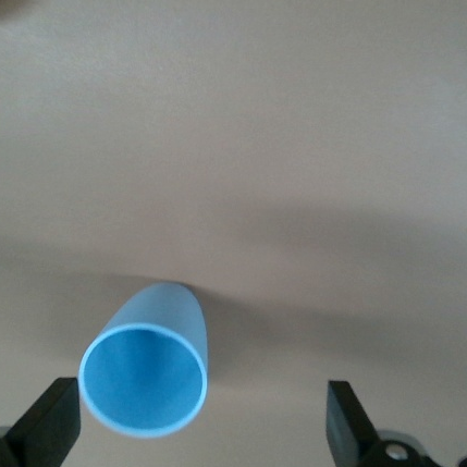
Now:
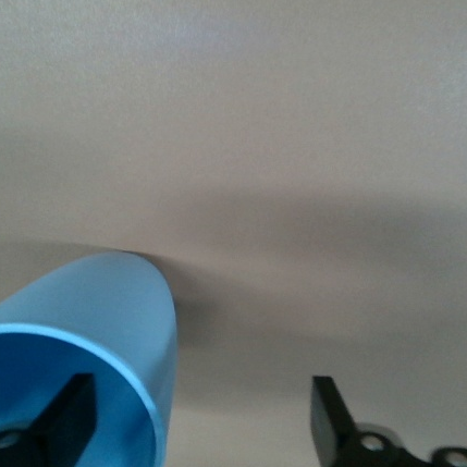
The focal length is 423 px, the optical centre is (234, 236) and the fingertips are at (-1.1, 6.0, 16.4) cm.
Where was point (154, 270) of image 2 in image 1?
[193, 297]
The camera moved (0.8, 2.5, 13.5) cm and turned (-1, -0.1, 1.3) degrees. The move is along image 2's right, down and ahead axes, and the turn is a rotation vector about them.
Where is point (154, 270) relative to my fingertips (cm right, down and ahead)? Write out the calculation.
Match in image 1: (193, 297)
Lens distortion: small
Without the rotation = (193, 297) rotated by (1, 0.1, -1.3) degrees = (195, 290)
Parallax in x = 195 − 154 = 41 px
Pixels from centre = 195 − 234 = -39 px
Depth = (focal length × move right − pixels from centre × move ahead) / parallax = (423 × 0.8 − (-39) × 13.5) / 41 = (338.4 − (-526.5)) / 41 = 864.9 / 41 = 21.1 cm
Right of the camera = (x − centre x) × depth / focal length = (154 − 234) × 21.1 / 423 = -4.0 cm
Down from the camera = (y − centre y) × depth / focal length = (270 − 236) × 21.1 / 423 = 1.7 cm
From the fingertips = (right, down, depth) − fingertips = (-4.0, 1.7, 21.1) − (-1.1, 6.0, 16.4) = (-2.9, -4.3, 4.7) cm
Between the fingers? no
